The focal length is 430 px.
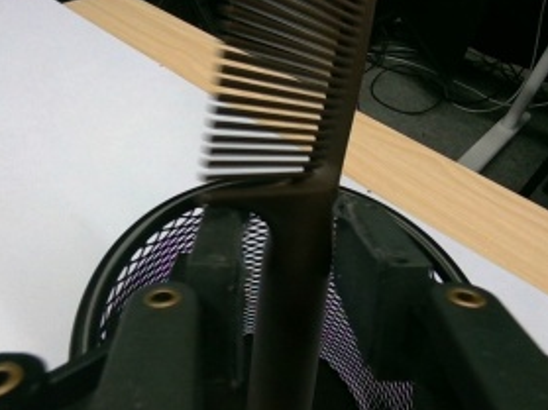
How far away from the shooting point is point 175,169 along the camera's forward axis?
26.2cm

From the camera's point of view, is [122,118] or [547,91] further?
[547,91]

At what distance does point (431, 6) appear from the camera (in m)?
1.556

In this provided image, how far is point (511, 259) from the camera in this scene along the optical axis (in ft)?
0.871

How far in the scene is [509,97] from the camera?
159.6 centimetres

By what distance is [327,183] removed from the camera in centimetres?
9.1

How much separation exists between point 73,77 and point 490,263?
1.023 feet

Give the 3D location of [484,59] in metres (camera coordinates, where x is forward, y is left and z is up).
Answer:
(1.648, -0.794, 0.551)

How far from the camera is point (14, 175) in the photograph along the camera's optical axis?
0.245 m

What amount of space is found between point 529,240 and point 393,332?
248 millimetres

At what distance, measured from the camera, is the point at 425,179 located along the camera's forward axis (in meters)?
0.306

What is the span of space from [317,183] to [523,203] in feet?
0.872

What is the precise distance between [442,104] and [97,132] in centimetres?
149.6

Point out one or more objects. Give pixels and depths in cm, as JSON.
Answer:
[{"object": "comb", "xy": [293, 99], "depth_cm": 8.9}]

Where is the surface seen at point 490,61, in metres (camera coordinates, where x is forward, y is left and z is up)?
(1.639, -0.812, 0.541)

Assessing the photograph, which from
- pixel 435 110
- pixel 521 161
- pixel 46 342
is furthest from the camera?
pixel 435 110

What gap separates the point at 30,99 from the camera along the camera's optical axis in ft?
0.975

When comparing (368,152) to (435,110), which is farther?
(435,110)
